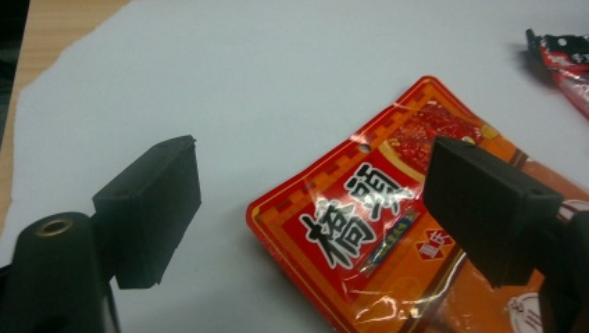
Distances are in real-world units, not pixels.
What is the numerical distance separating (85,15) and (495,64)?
0.360m

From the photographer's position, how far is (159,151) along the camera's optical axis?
0.297ft

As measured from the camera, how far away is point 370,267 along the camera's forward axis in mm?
137

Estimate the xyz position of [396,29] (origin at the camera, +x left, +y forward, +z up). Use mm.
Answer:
(-99, 291, 133)

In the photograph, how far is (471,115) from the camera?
0.219 meters

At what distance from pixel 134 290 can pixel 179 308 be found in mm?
21

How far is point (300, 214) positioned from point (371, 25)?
0.737 feet

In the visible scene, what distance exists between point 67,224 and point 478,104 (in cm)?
27.0

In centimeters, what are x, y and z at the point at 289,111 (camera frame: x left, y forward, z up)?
(0.3, 20.3, 3.7)

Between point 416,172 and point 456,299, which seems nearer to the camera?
point 456,299

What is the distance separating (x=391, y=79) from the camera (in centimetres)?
24.2

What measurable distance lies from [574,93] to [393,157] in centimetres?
19.7

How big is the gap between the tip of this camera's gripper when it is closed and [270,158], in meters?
0.072

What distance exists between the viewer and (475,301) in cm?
12.6

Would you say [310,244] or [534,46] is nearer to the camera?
[310,244]

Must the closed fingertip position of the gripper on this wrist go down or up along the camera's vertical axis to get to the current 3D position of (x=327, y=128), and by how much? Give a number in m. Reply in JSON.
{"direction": "up", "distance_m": 0.021}

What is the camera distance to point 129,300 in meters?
0.122

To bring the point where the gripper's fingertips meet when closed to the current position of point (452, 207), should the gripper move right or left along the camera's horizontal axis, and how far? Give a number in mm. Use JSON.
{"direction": "right", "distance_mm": 42}

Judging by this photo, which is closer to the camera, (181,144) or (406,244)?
(181,144)

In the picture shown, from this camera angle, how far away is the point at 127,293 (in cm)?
12.4

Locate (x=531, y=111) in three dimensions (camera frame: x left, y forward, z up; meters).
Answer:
(-0.193, 0.244, 0.045)

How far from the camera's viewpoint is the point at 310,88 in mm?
221

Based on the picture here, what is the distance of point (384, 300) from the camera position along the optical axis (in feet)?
0.414

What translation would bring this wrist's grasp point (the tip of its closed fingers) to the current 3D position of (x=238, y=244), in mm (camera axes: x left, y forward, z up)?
(31, 36, -42)

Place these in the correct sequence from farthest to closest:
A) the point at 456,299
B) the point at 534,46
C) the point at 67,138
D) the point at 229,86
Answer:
the point at 534,46
the point at 229,86
the point at 67,138
the point at 456,299

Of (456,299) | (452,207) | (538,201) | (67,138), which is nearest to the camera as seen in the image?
(538,201)
